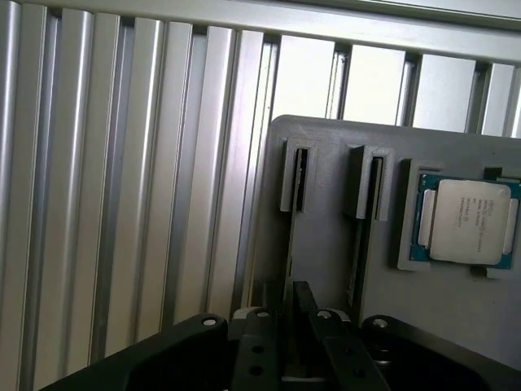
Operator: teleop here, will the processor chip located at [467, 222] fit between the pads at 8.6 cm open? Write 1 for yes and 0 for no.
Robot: 1
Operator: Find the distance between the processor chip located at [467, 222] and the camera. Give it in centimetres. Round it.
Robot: 16
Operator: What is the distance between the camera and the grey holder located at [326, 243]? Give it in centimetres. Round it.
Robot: 18
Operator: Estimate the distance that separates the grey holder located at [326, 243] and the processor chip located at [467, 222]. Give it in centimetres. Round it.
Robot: 7
